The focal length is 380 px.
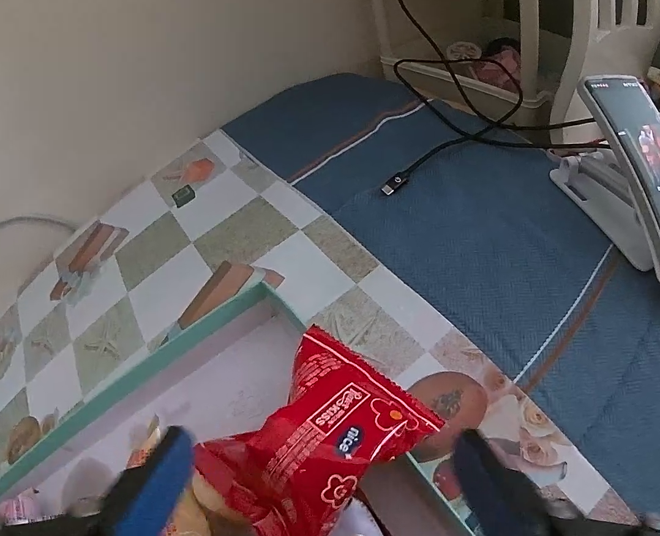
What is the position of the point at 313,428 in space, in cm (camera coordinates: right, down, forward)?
(-0.6, 5.5, 12.2)

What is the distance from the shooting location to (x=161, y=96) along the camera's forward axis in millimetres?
351

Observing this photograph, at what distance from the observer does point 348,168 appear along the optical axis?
30.3 cm

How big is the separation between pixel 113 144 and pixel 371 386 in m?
0.371

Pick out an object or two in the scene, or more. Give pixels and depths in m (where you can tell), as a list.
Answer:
- red snack packet (326, 440): 0.118 m
- black cable (436, 153)
- stand (610, 204): 0.223 m
- white shelf (528, 18)

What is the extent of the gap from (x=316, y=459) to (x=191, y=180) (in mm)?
300

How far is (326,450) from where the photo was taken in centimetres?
11.6

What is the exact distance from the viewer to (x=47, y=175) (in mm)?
309

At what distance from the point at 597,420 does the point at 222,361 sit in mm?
215

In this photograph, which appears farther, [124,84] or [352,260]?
[124,84]

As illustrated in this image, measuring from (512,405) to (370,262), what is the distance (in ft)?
0.399

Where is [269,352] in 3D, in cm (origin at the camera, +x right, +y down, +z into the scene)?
(-3.4, 4.8, 20.9)

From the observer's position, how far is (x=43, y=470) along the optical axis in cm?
17.4

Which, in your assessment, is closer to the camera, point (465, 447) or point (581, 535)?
point (581, 535)

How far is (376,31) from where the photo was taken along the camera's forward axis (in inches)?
17.85

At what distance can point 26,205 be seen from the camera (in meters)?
0.305

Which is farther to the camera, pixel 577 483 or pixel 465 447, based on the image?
pixel 577 483

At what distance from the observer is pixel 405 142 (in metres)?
0.313
